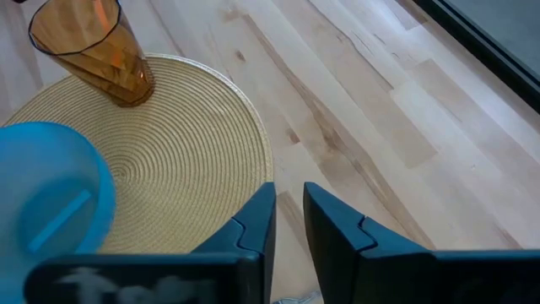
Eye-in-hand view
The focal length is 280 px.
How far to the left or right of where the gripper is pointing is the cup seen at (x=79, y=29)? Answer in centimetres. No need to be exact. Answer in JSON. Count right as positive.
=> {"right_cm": -21}
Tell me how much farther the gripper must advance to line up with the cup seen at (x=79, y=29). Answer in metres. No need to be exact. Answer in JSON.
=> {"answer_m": 0.22}
